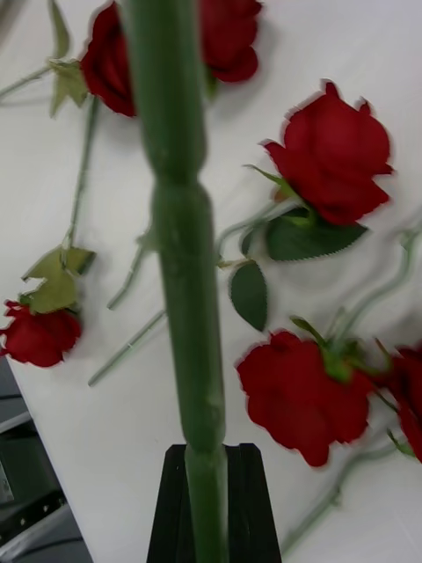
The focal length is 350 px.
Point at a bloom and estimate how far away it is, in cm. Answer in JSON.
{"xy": [334, 157], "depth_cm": 19.4}
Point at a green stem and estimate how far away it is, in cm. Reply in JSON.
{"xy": [41, 73], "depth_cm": 44.8}
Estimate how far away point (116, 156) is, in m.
0.367
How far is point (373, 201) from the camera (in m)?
0.205
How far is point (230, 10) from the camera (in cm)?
25.6
